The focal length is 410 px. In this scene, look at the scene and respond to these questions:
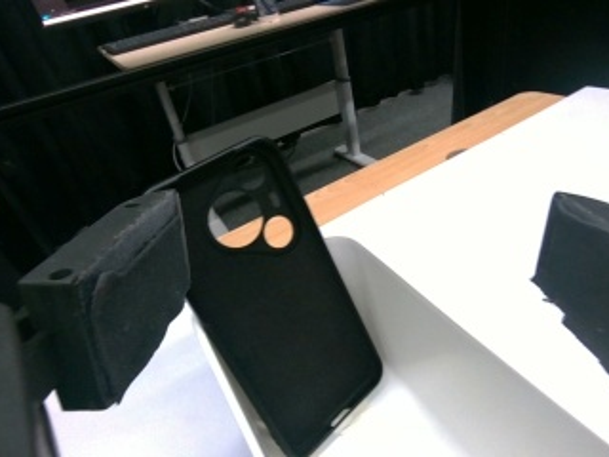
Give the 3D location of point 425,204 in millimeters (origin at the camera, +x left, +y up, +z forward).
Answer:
(-125, 24, 417)

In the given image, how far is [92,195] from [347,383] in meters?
1.91

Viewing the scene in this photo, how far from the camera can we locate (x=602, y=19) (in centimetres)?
111.3

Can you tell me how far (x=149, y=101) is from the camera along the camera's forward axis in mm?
1817

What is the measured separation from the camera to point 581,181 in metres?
0.39

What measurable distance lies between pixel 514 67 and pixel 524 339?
142.7 centimetres

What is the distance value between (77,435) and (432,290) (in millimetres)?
266

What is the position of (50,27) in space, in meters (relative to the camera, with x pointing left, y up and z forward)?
(0.759, 0.604, 1.291)

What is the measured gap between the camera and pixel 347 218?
426 mm

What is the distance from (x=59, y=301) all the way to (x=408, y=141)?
6.766 feet

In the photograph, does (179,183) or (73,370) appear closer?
(73,370)

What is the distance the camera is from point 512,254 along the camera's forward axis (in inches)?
13.05

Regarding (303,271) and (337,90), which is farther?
(337,90)

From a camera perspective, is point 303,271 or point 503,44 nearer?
point 303,271

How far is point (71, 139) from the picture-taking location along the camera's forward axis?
174.8 centimetres

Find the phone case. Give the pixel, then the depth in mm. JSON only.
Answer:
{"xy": [275, 315], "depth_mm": 221}

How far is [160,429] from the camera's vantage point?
26.7 cm

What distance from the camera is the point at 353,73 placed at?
2289mm
